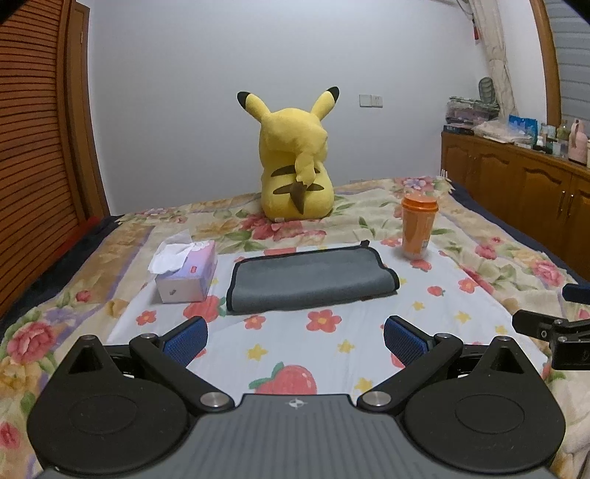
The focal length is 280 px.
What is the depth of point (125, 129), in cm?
145.7
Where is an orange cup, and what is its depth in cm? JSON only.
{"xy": [420, 208], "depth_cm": 50.8}
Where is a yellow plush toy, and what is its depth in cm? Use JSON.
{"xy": [298, 190], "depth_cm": 77.6}
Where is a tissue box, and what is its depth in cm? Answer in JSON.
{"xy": [187, 285], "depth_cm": 45.9}
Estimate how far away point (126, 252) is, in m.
0.673
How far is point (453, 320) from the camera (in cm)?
38.9
